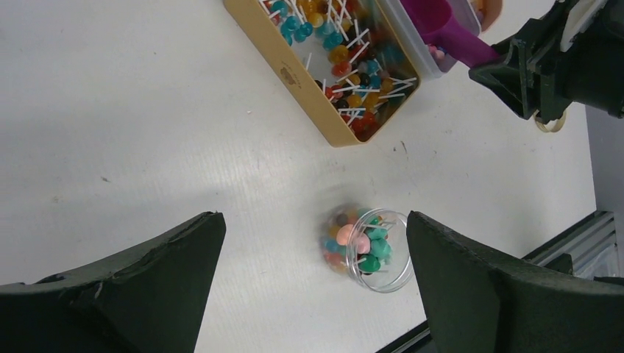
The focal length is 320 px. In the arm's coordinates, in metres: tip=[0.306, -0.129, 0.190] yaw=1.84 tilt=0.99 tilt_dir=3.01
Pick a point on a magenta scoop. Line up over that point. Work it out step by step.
Magenta scoop: pixel (443, 32)
Where the gripper would land: (220, 201)
Gap right in the image ~ 0.207 m
Gap up in the image ~ 0.174 m
Image right, in the arm's axes = (cos(yaw), sin(yaw)) = (cos(1.84), sin(1.84)) = (-0.266, 0.964)
Image up, in the arm's axes = (-sin(yaw), cos(yaw)) = (-0.964, -0.266)
Move = gap right * image right + gap up * image up = 0.207 * (-0.266, 0.964) + 0.174 * (-0.964, -0.266) = (-0.223, 0.153) m
Goal = tip + move = (0.306, -0.129) + (-0.223, 0.153) = (0.083, 0.024) m
Distance to move = sqrt((-0.223)**2 + 0.153**2) = 0.270 m
Lined up already (within 0.02 m)? 0.270 >= 0.02, so no
